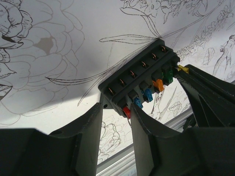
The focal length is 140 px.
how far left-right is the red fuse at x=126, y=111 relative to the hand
16 mm to the right, roughly.
